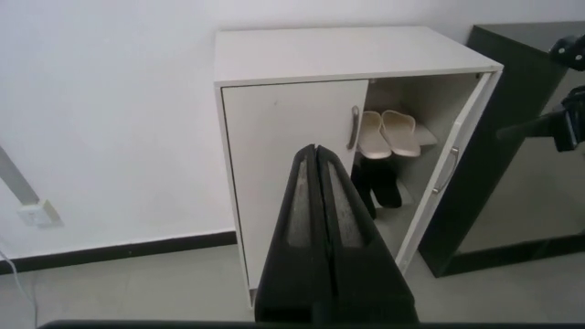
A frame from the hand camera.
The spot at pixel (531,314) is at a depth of 1.138 m.
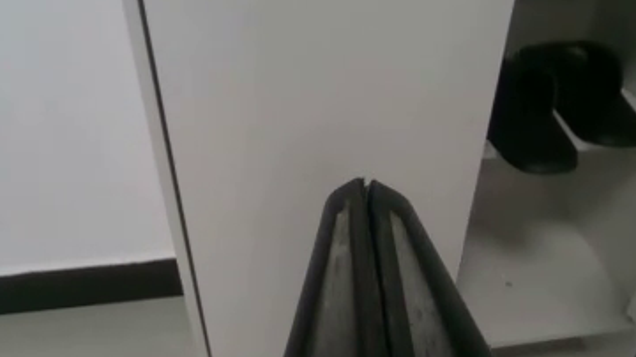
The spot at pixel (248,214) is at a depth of 0.528 m.
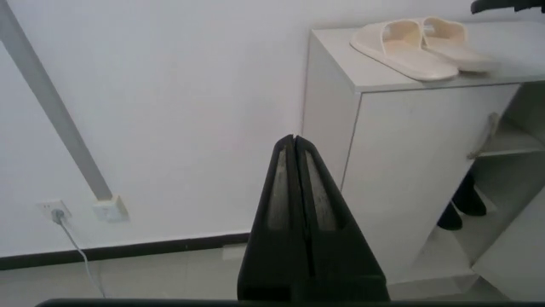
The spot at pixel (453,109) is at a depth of 0.465 m.
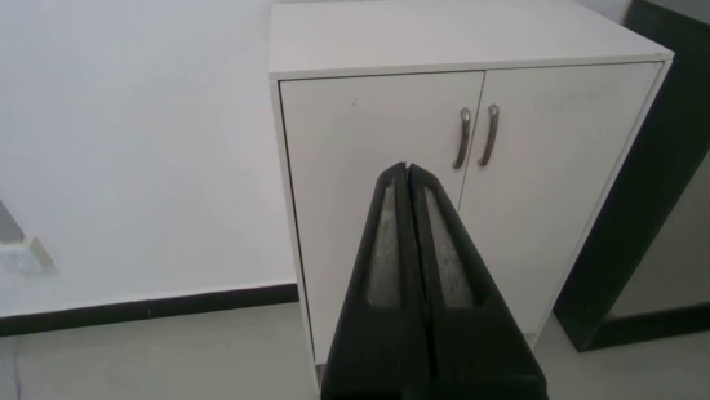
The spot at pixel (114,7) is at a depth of 0.758 m.
